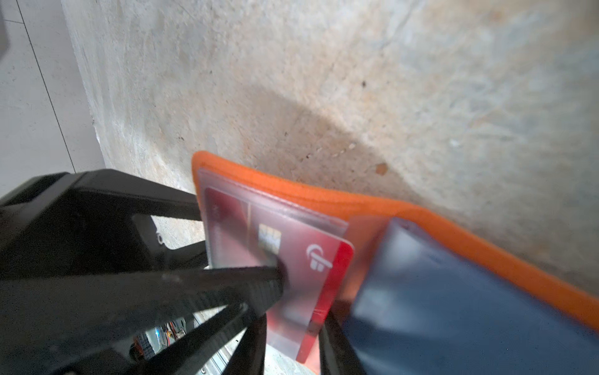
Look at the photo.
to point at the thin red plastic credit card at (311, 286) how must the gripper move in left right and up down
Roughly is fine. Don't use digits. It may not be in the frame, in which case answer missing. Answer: right by one centimetre, up by three centimetres
